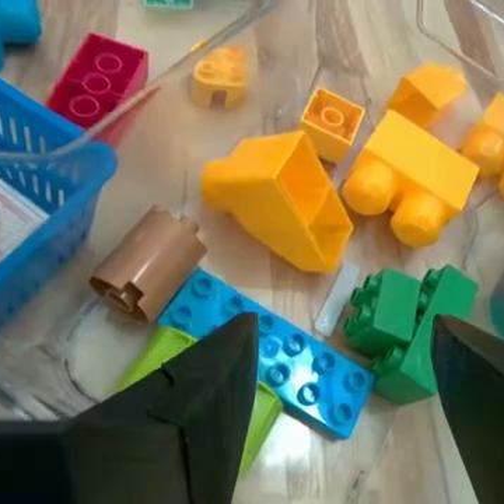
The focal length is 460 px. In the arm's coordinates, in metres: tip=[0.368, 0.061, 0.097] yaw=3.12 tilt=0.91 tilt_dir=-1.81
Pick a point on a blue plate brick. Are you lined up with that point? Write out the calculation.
Blue plate brick: at (275, 354)
Going straight down, the gripper lands at: (270, 405)
Offset right in the image ≈ 0.003 m
Offset up in the image ≈ 0.023 m
Image right, in the arm's axes = (cos(yaw), sin(yaw)) = (cos(3.12), sin(3.12)) = (-1.000, 0.022)
Image up, in the arm's axes = (-sin(yaw), cos(yaw)) = (-0.022, -1.000)
Move = offset right × image right + offset up × image up = 0.003 × (-1.000, 0.022) + 0.023 × (-0.022, -1.000) = (-0.004, -0.023) m
New position = tip + move = (0.368, 0.061) + (-0.004, -0.023) = (0.364, 0.038) m
Distance to move = √((-0.004)² + (-0.023)²) = 0.023 m
Lined up (within 0.02 m)? 0.023 ≥ 0.02, so no
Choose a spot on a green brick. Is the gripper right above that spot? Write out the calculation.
Green brick: at (406, 325)
Going straight down, the gripper lands at: (270, 405)
Offset right in the image ≈ 0.058 m
Offset up in the image ≈ 0.036 m
Image right, in the arm's axes = (cos(yaw), sin(yaw)) = (cos(3.12), sin(3.12)) = (-1.000, 0.022)
Image up, in the arm's axes = (-sin(yaw), cos(yaw)) = (-0.022, -1.000)
Move = offset right × image right + offset up × image up = 0.058 × (-1.000, 0.022) + 0.036 × (-0.022, -1.000) = (-0.059, -0.035) m
New position = tip + move = (0.368, 0.061) + (-0.059, -0.035) = (0.309, 0.026) m
Distance to move = √((-0.059)² + (-0.035)²) = 0.069 m
Lined up (within 0.02 m)? 0.069 ≥ 0.02, so no
